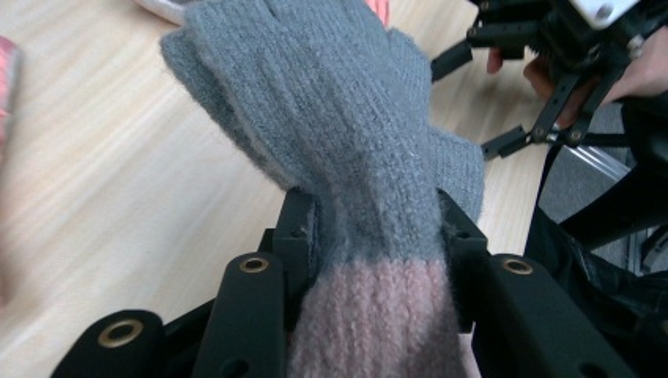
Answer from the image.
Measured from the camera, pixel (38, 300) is 0.186 m away.
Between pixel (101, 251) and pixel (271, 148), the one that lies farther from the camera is pixel (101, 251).
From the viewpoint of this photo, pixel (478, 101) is 0.335 m away.
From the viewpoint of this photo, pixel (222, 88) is 0.093 m away.
